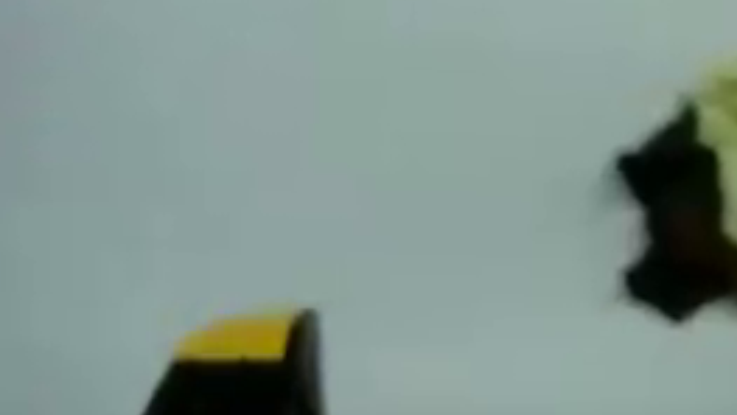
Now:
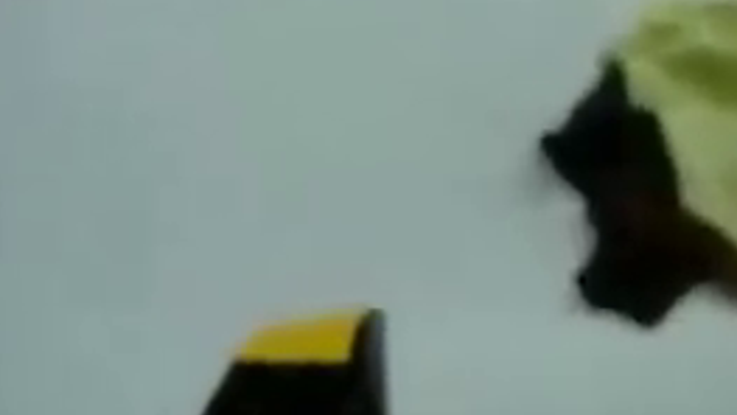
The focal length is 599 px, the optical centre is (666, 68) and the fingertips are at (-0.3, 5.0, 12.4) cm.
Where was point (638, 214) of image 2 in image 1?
[688, 230]
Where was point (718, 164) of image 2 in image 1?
out of view
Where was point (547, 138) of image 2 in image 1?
[623, 156]
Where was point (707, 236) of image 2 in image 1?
out of view
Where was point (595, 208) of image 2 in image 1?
[653, 219]
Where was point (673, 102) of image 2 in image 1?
[733, 146]
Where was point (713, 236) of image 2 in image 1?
out of view
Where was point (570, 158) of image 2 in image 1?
[639, 175]
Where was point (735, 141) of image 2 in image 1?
out of view
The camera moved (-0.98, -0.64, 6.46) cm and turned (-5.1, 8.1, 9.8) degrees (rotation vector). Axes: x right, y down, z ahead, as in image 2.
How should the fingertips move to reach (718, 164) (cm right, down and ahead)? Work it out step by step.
In image 1: out of view, so can't triangulate
Depth by eye ≈ 31.8 cm
Right of the camera = (x - centre x) · depth / focal length = (718 - 666) · 31.8 / 599 = 2.8 cm
Down from the camera = (y - centre y) · depth / focal length = (164 - 68) · 31.8 / 599 = 5.1 cm
Offset = (right, down, depth) - fingertips = (2.8, 5.1, 31.8) - (-0.3, 5.0, 12.4) = (3.1, 0.1, 19.4) cm
Would closing now pinch that exact spot? no
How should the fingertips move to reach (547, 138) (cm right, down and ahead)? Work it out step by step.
In image 1: (623, 156)
Lens distortion: small
With the camera's turn undone = (623, 156) rotated by (5.1, -8.1, -9.8) degrees = (549, 117)
Parallax in y = 117 - 138 = -21 px
Pixels from centre = 117 - 68 = 49 px
Depth = (focal length · move down - pixels from centre · move ahead) / parallax = (599 · (-0.64) - 49 · 6.46) / (-21) = (-383.36 - 316.54) / (-21) = -699.9 / (-21) = 33.3 cm
Right of the camera = (x - centre x) · depth / focal length = (547 - 666) · 33.3 / 599 = -6.6 cm
Down from the camera = (y - centre y) · depth / focal length = (138 - 68) · 33.3 / 599 = 3.9 cm
Offset = (right, down, depth) - fingertips = (-6.6, 3.9, 33.3) - (-0.3, 5.0, 12.4) = (-6.3, -1.1, 20.9) cm
Would closing now pinch that exact spot? no
